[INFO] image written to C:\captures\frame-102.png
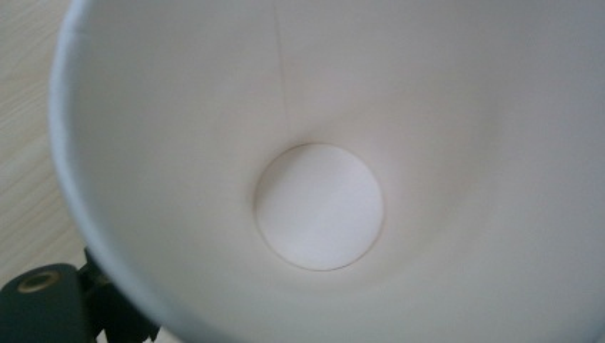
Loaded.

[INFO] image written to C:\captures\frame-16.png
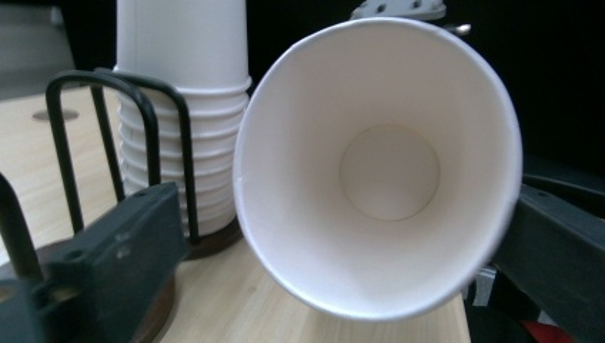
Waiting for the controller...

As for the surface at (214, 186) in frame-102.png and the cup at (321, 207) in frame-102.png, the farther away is the cup at (321, 207) in frame-102.png.
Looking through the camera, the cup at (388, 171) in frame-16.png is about 16.1 cm away.
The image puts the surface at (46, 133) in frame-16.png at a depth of 36.3 cm.
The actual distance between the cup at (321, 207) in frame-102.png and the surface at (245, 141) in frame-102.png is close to 5.0 cm.
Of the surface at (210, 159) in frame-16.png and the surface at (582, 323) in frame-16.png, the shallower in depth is the surface at (582, 323) in frame-16.png.
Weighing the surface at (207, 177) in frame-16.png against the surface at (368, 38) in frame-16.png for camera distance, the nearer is the surface at (368, 38) in frame-16.png.
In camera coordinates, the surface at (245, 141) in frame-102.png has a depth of 11.2 cm.
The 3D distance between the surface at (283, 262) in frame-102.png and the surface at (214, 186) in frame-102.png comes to 4.1 cm.
